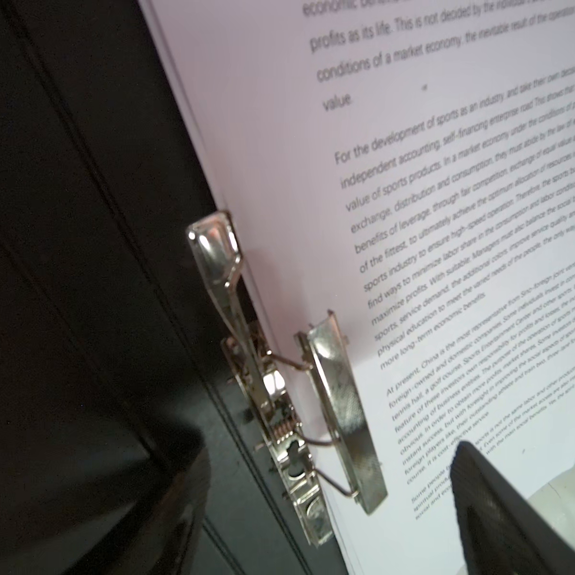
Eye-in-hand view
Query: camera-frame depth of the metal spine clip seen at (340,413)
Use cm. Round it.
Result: Roughly 9 cm.
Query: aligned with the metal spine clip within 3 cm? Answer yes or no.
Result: Yes.
